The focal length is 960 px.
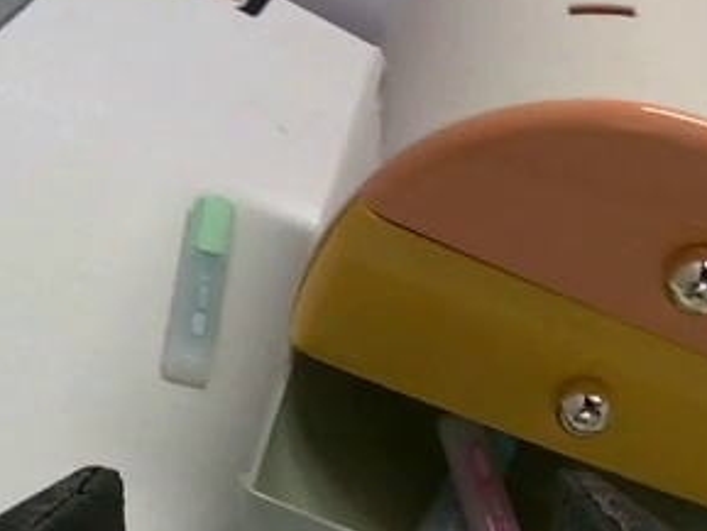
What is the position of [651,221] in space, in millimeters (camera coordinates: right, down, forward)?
(96, -14, 310)

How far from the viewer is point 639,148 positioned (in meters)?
0.296

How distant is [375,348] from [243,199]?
0.221 m

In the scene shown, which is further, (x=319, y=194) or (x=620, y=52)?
(x=319, y=194)

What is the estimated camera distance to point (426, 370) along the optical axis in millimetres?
371

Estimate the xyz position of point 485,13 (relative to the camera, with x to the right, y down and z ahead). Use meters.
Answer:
(0.048, -0.090, 0.359)

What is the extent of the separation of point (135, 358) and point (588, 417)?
22.7 cm

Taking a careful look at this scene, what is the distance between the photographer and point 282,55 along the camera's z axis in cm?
66.4

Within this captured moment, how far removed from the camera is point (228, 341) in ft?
1.632

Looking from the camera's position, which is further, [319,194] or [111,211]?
[319,194]

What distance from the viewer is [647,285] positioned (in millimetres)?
326

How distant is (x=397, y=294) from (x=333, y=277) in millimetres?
24

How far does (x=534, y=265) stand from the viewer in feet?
1.083

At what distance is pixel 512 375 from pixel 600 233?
7.4cm

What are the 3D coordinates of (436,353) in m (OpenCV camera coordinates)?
(0.032, 0.034, 0.364)

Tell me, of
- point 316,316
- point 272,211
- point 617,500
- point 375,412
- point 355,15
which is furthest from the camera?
point 355,15

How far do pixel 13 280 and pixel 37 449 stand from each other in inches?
3.73

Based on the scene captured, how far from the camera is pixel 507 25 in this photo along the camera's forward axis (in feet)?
1.128

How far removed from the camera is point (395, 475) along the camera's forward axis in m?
0.437

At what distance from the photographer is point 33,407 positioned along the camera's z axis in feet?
1.427

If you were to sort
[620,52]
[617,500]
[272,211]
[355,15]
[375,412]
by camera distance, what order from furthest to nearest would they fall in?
[355,15] → [272,211] → [375,412] → [620,52] → [617,500]

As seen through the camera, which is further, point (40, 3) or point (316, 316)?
point (40, 3)

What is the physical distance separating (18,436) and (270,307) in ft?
0.500
